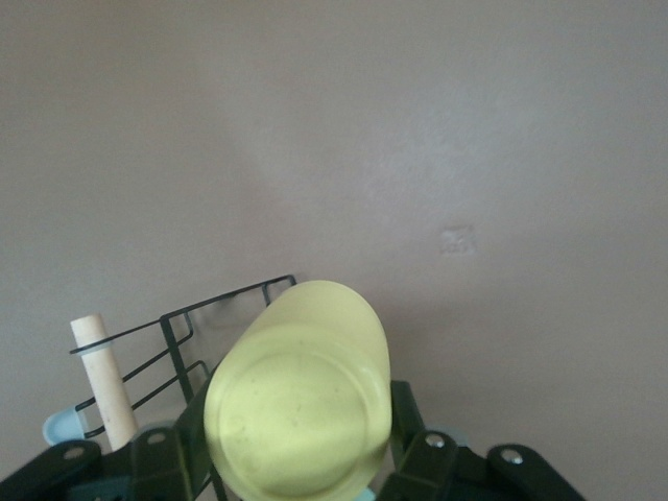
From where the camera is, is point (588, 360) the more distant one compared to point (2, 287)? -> No.
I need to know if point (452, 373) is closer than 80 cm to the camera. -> Yes.
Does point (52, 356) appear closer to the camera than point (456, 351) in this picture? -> No.
